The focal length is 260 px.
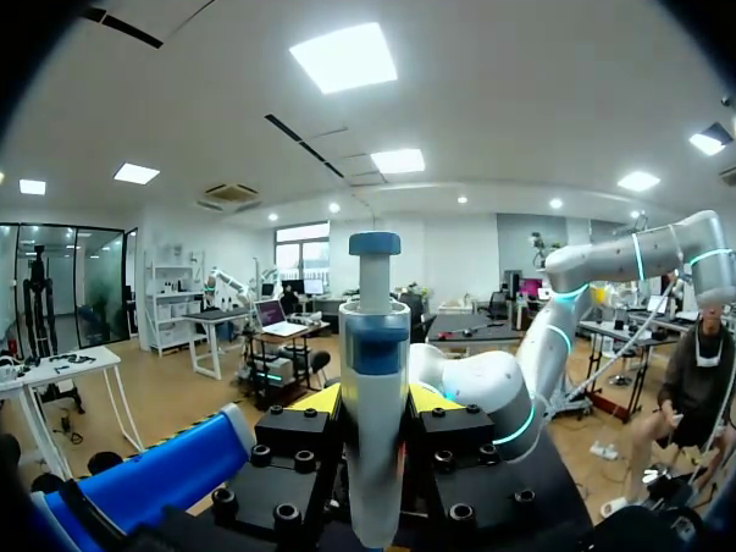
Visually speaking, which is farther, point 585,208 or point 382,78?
point 585,208

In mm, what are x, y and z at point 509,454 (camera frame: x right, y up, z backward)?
(193, -242, -251)

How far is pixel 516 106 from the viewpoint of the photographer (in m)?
1.614

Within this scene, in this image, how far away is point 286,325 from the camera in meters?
2.174

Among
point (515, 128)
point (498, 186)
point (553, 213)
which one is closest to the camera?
point (515, 128)

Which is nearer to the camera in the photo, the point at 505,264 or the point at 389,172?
the point at 389,172

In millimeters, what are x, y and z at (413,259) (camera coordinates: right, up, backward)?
(925, 340, -5259)

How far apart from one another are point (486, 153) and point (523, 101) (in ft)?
3.564

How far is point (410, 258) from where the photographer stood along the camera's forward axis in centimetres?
527.4

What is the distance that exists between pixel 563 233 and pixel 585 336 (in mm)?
2262

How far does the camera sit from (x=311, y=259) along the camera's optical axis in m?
5.889

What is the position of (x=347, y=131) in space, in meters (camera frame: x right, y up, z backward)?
(-0.212, 1.453, -2.305)

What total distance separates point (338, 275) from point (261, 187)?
2.716 metres

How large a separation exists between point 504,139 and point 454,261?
3.141 metres

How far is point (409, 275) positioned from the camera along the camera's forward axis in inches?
207.05

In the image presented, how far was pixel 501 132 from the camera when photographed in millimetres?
2104

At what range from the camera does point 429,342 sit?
1.706m

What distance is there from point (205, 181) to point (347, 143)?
6.949 feet

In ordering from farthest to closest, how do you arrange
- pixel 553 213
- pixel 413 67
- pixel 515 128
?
pixel 553 213 > pixel 515 128 > pixel 413 67

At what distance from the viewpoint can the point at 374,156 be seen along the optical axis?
279.5cm

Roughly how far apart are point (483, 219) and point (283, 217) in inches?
167.65

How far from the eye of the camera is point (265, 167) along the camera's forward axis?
295.8cm

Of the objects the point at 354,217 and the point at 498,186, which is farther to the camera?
the point at 354,217
